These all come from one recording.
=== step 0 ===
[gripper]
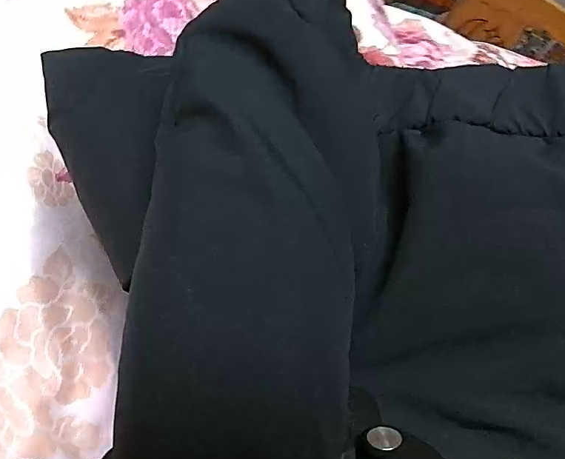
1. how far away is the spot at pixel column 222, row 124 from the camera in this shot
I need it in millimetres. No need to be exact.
118
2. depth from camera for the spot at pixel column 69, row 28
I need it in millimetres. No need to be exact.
315
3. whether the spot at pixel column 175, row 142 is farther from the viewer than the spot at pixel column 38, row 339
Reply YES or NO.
NO
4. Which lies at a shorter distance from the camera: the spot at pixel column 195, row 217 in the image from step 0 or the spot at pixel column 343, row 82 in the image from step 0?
spot at pixel column 195, row 217 in the image from step 0
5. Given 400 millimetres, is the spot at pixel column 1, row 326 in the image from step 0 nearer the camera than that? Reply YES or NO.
YES
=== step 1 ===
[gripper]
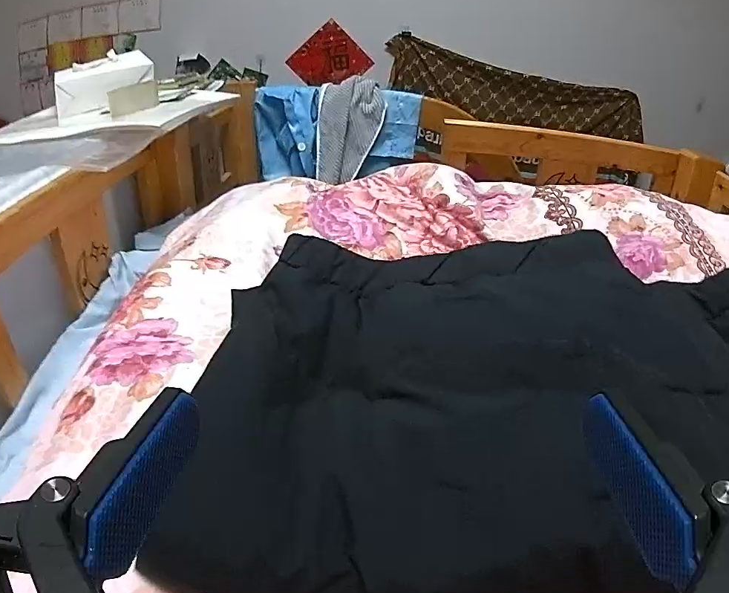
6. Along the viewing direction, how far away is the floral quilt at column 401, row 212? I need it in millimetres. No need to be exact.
633
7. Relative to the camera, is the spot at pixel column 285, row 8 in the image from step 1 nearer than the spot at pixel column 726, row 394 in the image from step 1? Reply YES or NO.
NO
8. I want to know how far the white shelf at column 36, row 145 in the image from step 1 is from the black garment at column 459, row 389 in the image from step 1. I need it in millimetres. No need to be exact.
735
